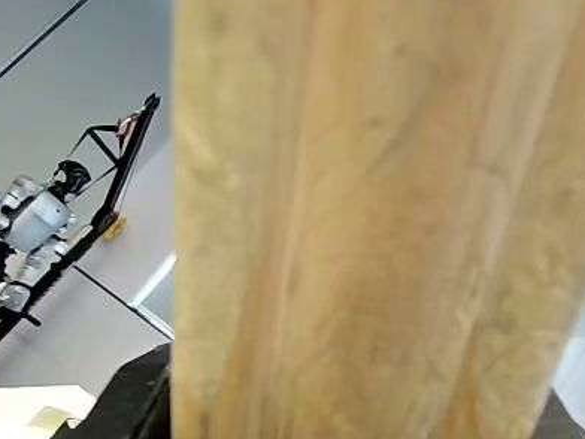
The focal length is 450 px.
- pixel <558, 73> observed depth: 5.5 cm
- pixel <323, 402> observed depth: 5.8 cm
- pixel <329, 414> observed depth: 5.7 cm
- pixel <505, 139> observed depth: 5.5 cm
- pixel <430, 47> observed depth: 5.5 cm
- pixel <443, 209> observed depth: 5.6 cm
